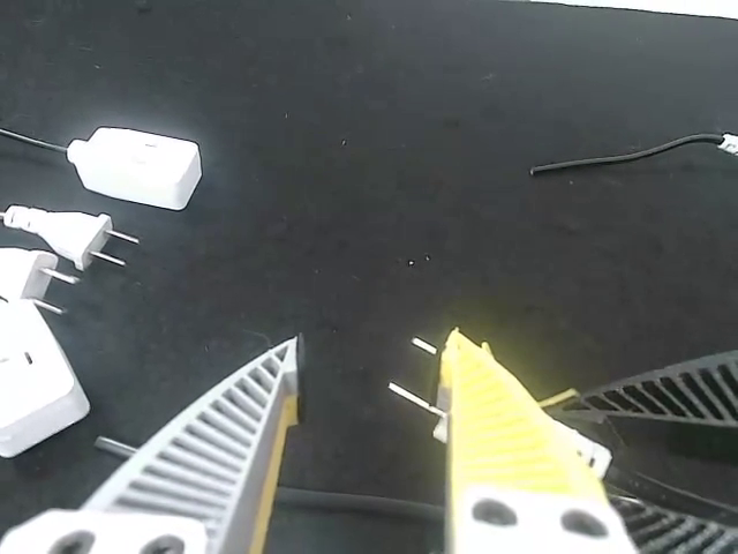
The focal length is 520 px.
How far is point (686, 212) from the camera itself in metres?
0.31

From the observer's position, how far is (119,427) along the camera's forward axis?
189 mm

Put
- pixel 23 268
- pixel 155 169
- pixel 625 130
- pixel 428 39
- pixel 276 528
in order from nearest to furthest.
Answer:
pixel 276 528 → pixel 23 268 → pixel 155 169 → pixel 625 130 → pixel 428 39

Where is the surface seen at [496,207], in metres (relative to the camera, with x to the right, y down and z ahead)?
(0.078, -0.034, 0.291)

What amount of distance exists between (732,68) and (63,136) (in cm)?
50.2

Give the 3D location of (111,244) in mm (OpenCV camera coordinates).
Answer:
(-110, -11, 238)

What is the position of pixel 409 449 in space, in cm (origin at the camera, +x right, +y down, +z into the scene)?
(2.1, 6.9, 20.0)

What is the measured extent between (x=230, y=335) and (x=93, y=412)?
0.06m

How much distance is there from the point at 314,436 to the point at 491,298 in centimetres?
10.9

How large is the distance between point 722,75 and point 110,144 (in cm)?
45.8

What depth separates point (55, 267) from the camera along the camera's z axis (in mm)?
219

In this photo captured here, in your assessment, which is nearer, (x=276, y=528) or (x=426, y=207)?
(x=276, y=528)

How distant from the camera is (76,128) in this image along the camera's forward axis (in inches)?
11.11

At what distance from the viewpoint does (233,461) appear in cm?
8.6

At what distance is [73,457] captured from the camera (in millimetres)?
181

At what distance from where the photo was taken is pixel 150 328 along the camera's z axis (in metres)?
0.21

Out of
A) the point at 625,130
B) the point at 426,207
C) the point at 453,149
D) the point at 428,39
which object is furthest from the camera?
the point at 428,39

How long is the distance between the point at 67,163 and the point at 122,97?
0.06 meters

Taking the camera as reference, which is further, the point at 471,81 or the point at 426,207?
the point at 471,81

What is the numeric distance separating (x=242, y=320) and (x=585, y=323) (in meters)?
0.16

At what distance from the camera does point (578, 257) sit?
0.905 feet

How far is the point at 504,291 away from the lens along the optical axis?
0.26 metres

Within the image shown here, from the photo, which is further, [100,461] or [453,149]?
[453,149]
